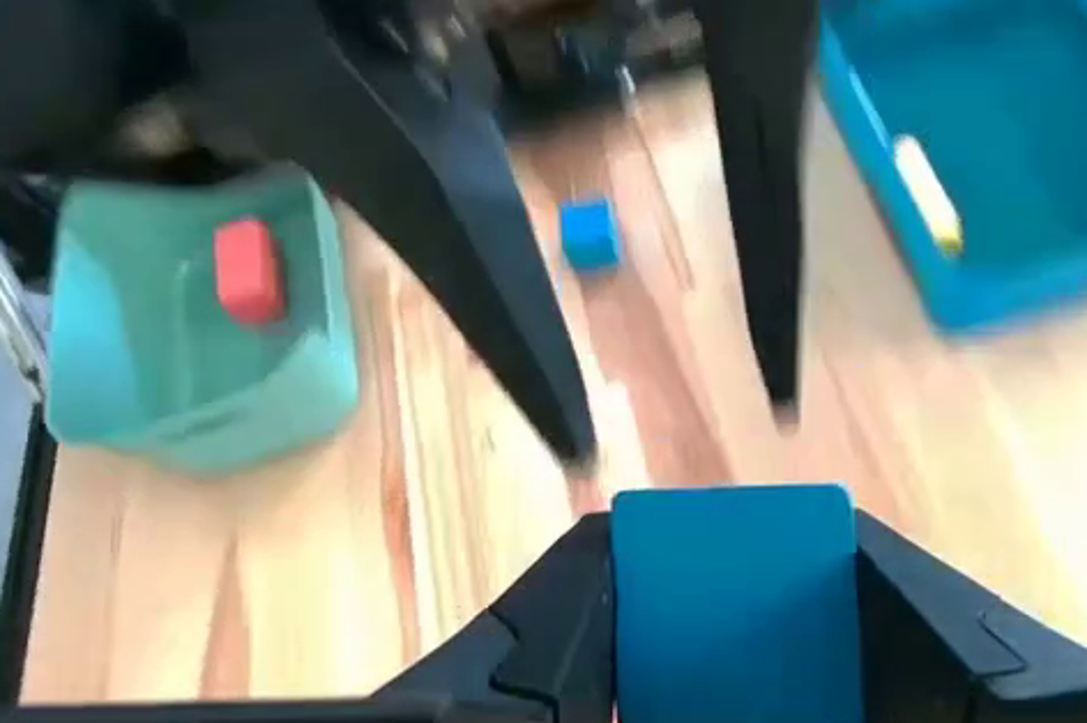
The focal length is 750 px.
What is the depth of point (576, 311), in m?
0.45
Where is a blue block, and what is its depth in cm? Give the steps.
Location: (735, 556)
Opposite edges: (618, 614), (855, 608)
Size in the image = sqrt((855 - 618)**2 + (614 - 608)**2) = 237 px
Physical size ~ 2.8 cm
Depth = focal length * physical size / size in the image = 750 * 2.8 / 237 = 8.9 cm
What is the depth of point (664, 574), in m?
0.09
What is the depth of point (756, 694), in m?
0.09
